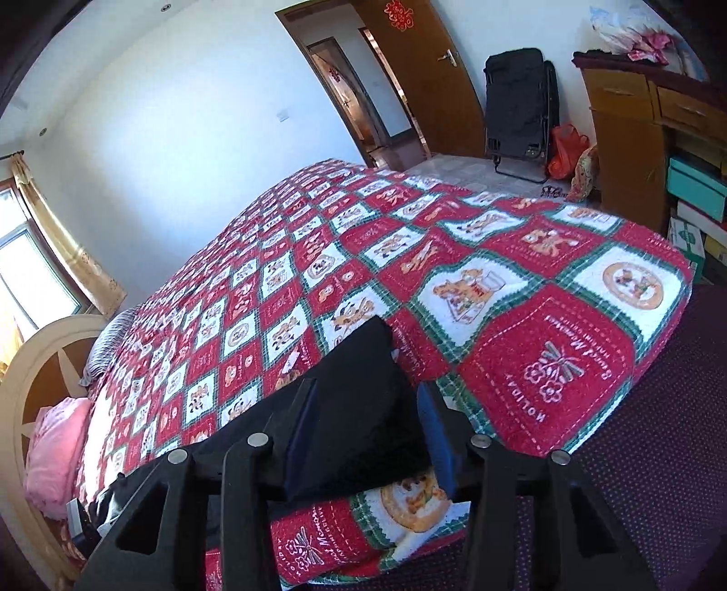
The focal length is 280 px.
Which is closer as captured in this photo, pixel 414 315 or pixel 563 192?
pixel 414 315

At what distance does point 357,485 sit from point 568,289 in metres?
0.183

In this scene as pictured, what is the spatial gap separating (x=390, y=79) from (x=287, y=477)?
4.741 m

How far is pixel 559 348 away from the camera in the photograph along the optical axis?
13.0cm

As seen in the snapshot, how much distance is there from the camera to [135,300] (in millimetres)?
1803

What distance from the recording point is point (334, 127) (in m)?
2.069

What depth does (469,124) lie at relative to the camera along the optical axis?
1863mm

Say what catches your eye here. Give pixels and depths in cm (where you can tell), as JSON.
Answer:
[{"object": "pants", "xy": [359, 364], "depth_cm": 19.7}, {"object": "pink pillow", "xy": [55, 450]}, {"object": "quilt", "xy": [455, 255], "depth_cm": 26.2}]

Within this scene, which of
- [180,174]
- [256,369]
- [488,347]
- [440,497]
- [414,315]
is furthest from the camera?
[180,174]

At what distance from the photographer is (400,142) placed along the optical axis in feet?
12.140

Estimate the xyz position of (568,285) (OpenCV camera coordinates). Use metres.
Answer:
(0.138, -0.019, 0.155)

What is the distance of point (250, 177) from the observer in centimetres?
204.6

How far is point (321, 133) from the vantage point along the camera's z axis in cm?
206.4

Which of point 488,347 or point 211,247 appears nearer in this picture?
point 488,347

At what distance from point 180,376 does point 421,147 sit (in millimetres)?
3973

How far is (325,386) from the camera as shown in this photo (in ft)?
0.645

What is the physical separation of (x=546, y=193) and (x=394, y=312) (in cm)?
164.2

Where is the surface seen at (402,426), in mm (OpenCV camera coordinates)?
(20, 64, 148)
